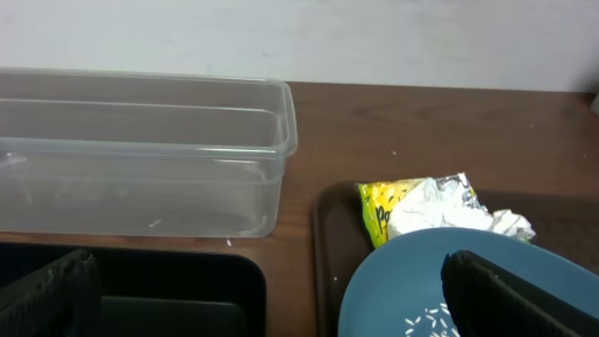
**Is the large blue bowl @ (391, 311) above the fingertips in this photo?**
no

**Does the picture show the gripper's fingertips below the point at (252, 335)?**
no

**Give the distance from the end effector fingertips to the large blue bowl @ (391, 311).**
0.196 m

